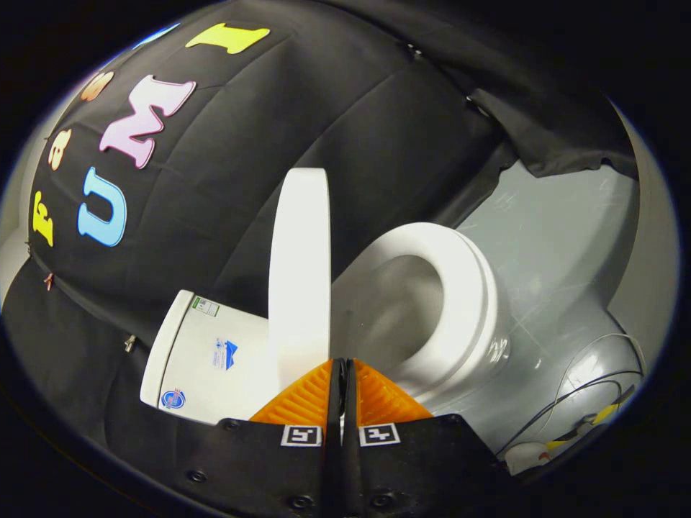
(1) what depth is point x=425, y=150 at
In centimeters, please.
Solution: 63.1 cm
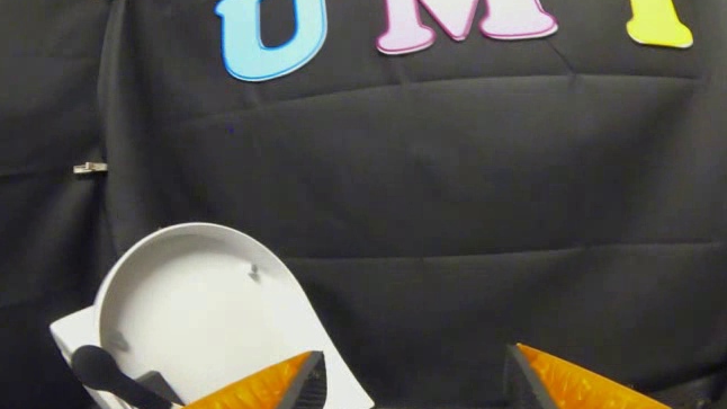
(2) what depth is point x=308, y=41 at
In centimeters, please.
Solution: 72.2 cm
